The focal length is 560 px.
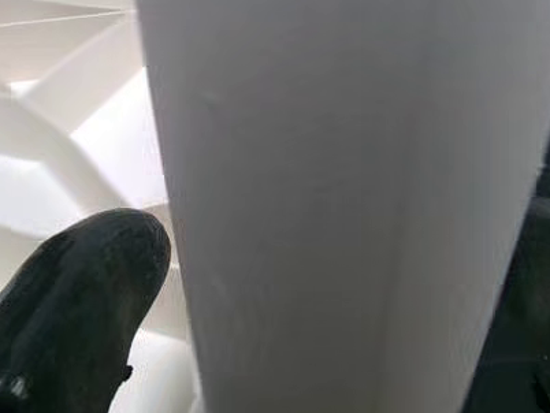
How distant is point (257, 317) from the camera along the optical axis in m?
0.065

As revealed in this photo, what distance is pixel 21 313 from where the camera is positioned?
0.205ft

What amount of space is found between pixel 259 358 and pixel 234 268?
0.040ft

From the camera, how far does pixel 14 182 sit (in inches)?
7.46

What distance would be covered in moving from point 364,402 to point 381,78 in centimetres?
4.0

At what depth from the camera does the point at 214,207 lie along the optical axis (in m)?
0.061

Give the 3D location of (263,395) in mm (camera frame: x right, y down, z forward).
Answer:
(-1, 24, 71)

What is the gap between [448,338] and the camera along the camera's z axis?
0.068 metres

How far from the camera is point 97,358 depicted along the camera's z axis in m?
0.068

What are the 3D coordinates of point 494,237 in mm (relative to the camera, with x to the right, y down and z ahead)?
(25, 3, 64)

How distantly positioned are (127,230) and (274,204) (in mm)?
32

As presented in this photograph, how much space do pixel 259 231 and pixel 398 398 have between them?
0.094 feet

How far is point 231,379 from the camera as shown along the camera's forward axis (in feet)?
0.243

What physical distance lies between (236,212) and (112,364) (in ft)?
0.092

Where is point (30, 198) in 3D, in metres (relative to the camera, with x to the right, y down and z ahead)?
(-0.080, -0.003, 0.182)

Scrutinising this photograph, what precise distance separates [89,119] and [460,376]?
19.5 cm

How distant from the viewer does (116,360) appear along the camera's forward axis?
0.071 m

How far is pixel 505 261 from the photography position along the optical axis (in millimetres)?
71
